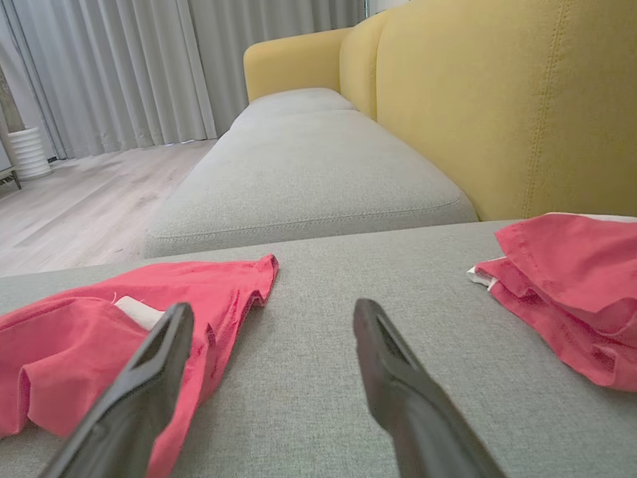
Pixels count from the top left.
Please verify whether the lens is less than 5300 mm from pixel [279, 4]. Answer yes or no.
yes
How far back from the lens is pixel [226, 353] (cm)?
roughly 25.0 cm
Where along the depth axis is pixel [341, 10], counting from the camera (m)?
roughly 3.384 m
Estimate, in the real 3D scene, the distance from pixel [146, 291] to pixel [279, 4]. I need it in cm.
roughly 358.7 cm
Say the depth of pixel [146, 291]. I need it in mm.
roughly 301 mm
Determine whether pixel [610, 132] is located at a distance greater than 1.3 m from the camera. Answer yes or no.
no
